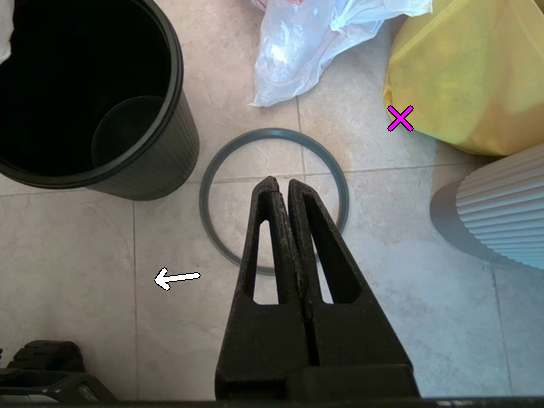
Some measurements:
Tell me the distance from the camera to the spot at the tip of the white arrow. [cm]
61.1
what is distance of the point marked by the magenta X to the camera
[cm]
63.0
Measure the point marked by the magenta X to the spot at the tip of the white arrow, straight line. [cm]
50.0
